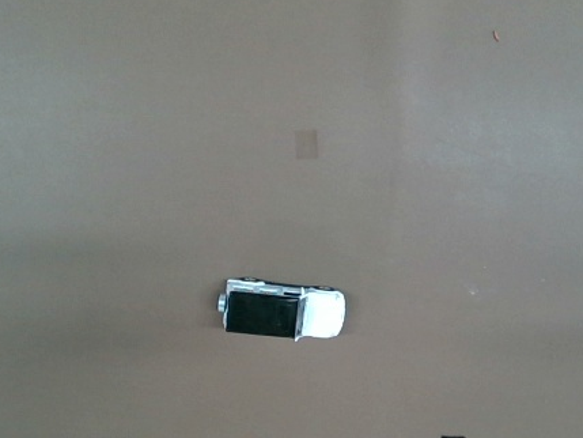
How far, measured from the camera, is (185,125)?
0.560 m

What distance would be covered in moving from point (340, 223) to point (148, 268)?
21.3cm

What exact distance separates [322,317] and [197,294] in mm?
139

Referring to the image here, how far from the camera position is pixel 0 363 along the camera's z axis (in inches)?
23.10

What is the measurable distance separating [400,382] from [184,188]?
0.326 m

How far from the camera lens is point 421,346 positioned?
0.587 metres

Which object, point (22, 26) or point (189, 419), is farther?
point (189, 419)

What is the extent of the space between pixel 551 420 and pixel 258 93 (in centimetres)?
50.9

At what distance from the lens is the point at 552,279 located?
0.581 meters

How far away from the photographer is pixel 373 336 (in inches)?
23.08

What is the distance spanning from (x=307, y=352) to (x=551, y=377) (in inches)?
11.42

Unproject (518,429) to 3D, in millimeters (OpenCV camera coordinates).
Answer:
(272, 251, 600)

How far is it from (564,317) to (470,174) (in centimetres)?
20.3

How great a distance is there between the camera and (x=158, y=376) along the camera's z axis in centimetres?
59.1

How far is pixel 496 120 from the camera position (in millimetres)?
560

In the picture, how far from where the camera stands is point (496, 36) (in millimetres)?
550

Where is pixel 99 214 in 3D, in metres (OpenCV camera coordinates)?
(-0.203, -0.005, 0.571)

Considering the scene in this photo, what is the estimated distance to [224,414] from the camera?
596 millimetres

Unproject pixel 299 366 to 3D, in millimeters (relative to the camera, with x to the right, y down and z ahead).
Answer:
(9, 167, 590)
